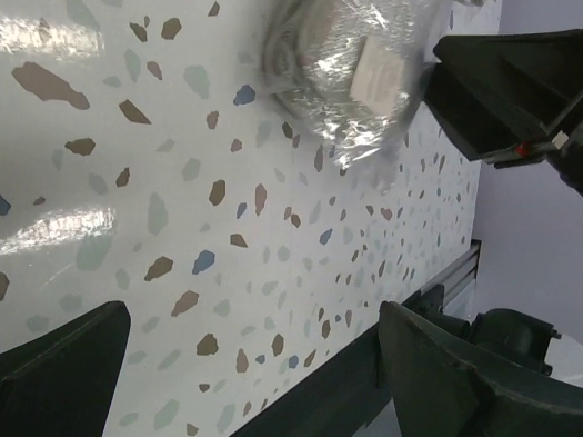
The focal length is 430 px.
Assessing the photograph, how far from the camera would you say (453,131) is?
0.326m

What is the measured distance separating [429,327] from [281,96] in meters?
0.190

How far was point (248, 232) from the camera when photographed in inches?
11.20

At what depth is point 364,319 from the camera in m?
0.453

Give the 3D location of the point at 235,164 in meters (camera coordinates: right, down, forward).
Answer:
(-0.034, -0.033, 0.266)

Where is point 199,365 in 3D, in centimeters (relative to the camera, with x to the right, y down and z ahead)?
(-5.8, 9.3, 26.7)

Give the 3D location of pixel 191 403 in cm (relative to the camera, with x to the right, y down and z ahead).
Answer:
(-6.3, 11.7, 26.7)

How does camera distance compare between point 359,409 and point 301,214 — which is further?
point 359,409

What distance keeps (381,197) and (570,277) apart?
18.19 inches

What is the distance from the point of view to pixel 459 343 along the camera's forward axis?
0.343 ft

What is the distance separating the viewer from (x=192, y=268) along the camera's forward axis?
0.251m

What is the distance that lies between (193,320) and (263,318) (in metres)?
0.068

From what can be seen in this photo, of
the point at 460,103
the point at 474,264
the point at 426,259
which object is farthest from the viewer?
the point at 474,264

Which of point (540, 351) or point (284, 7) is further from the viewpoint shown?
point (540, 351)

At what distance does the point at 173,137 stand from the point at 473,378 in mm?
187

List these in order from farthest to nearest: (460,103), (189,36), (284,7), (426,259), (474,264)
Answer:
(474,264) → (426,259) → (460,103) → (284,7) → (189,36)

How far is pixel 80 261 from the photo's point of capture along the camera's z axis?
19.5 cm

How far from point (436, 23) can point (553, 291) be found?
23.58 inches

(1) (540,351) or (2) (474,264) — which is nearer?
(1) (540,351)

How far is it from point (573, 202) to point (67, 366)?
761mm

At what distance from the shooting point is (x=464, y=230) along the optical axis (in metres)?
0.703

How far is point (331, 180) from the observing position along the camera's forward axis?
0.358 metres

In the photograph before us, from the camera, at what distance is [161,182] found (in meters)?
0.224
